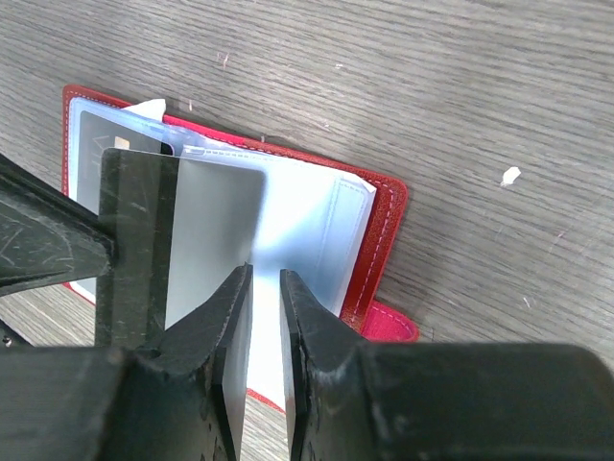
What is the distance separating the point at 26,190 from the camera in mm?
120

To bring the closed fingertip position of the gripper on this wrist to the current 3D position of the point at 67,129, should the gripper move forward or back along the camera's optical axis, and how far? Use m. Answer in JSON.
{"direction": "forward", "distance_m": 0.038}

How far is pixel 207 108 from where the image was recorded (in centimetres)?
15.7

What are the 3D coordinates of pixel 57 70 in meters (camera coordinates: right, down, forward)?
(-0.117, -0.075, 0.184)

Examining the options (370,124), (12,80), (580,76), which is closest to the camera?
(580,76)

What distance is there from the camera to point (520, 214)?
12.4 cm

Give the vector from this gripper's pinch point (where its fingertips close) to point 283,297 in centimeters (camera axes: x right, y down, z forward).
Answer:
(0.9, 0.3, -2.3)

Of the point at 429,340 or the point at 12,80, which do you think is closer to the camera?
the point at 429,340

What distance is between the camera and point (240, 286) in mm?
122

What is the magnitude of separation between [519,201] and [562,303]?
3.2cm

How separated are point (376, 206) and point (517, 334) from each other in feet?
0.189

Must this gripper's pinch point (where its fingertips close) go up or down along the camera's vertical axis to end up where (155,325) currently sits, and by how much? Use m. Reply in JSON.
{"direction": "down", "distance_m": 0.020}

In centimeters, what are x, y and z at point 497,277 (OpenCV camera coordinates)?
(5.7, 1.4, 13.0)

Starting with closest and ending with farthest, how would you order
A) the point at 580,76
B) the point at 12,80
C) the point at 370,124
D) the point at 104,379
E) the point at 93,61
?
the point at 104,379
the point at 580,76
the point at 370,124
the point at 93,61
the point at 12,80

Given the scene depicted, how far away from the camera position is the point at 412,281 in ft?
0.460

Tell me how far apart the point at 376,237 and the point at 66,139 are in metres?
0.154

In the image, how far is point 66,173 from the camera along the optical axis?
0.632ft

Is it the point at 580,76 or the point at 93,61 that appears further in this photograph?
the point at 93,61

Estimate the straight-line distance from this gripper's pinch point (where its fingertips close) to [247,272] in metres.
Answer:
0.015

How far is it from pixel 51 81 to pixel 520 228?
0.206 metres

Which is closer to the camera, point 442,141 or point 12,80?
point 442,141

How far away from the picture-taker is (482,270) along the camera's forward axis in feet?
0.429

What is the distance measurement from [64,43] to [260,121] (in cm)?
10.8

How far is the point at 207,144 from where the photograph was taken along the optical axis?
0.492ft

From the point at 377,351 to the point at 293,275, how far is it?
97mm

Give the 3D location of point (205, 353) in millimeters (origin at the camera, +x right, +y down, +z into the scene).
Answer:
(-18, 22, 73)

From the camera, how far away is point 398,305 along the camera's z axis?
144mm
